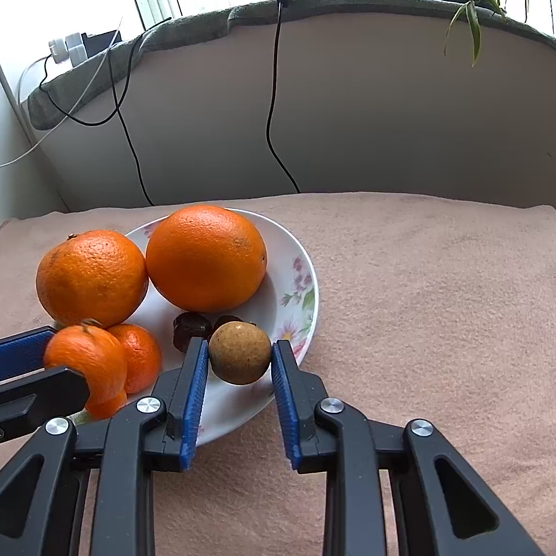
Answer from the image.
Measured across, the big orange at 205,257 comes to 0.069 m.
